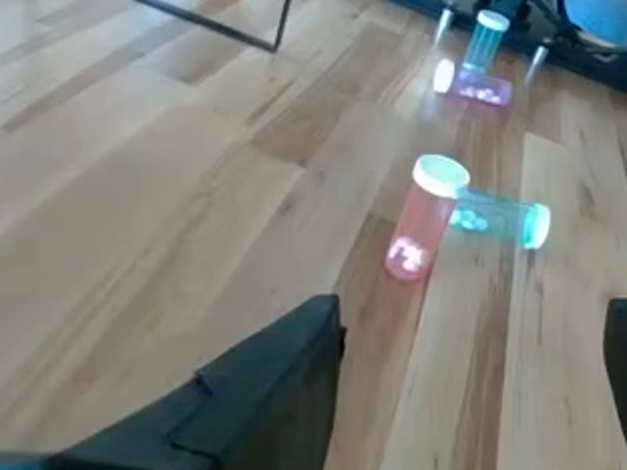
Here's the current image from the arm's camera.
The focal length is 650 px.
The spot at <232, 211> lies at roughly 13.4 inches from the camera.
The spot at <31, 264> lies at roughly 11.3 inches from the camera.
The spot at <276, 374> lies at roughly 3.0 inches from the camera.
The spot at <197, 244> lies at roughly 12.5 inches from the camera.
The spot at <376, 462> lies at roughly 9.6 inches from the camera.
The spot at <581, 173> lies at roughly 18.7 inches from the camera.
